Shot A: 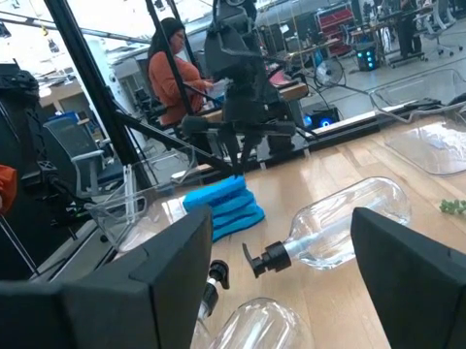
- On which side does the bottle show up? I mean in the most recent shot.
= right
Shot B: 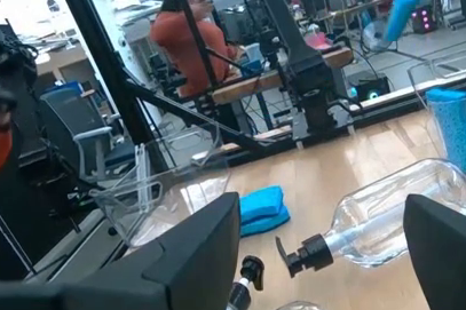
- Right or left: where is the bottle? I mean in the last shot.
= right
